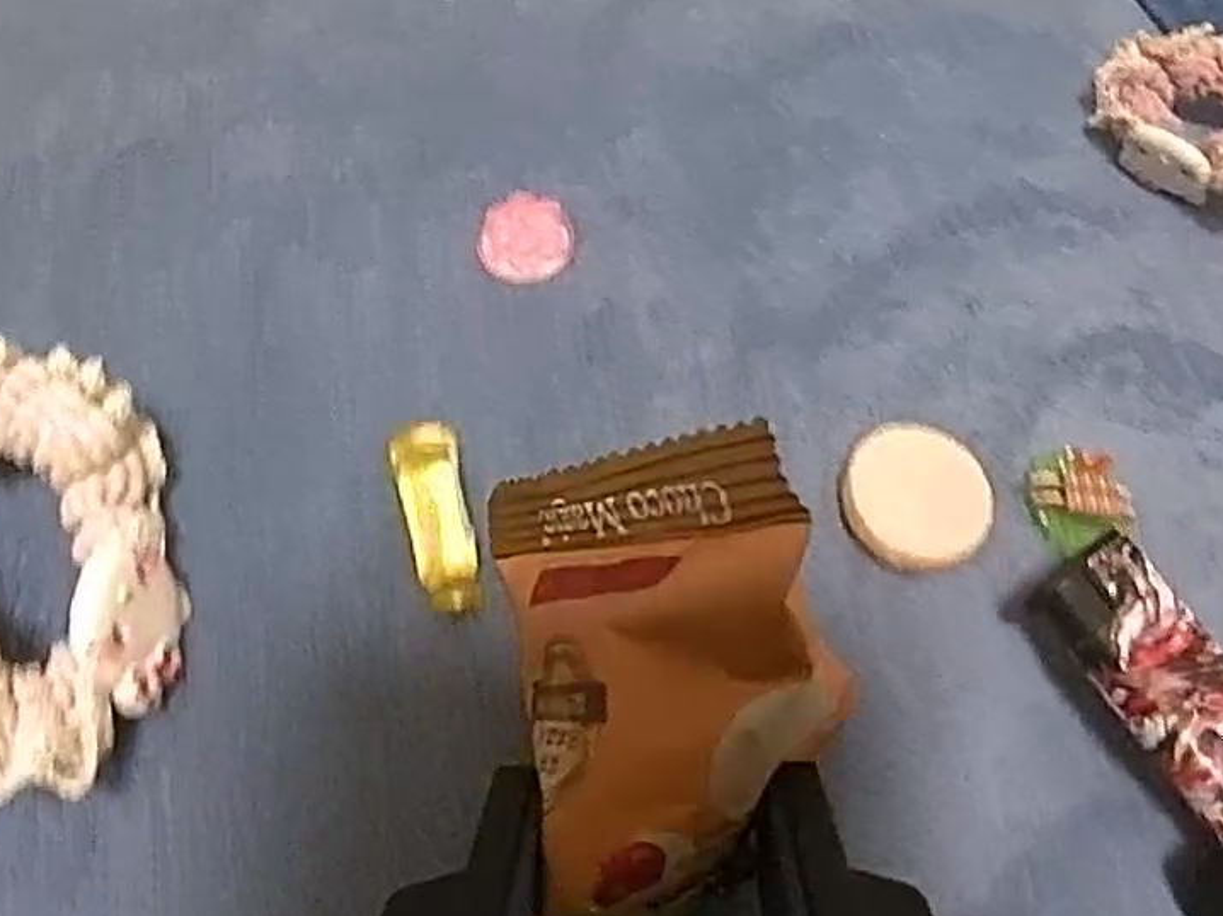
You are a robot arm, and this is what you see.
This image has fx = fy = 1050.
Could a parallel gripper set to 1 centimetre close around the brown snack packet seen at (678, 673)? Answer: No.
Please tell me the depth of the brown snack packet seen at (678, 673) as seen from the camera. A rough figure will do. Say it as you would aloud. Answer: Eleven centimetres.
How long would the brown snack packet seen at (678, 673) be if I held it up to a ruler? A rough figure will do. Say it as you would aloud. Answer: Five centimetres.
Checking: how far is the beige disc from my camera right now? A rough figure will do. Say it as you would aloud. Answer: Sixteen centimetres.
